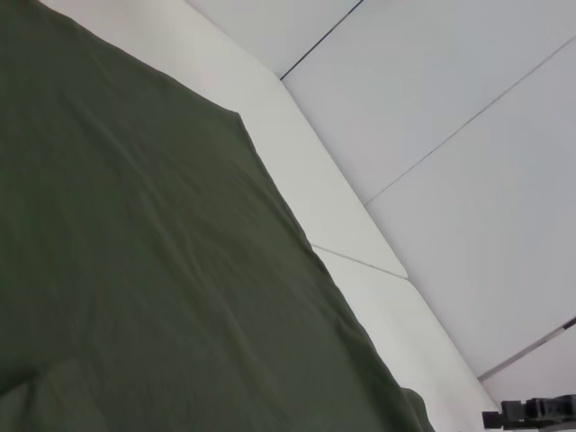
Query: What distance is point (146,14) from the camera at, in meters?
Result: 0.777 m
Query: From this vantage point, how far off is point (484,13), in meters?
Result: 1.046 m
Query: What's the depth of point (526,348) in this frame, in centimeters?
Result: 88.3 cm
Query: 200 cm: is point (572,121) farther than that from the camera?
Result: no
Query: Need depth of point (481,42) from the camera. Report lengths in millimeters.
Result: 1038 mm
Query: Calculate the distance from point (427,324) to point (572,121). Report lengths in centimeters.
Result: 41.7 cm
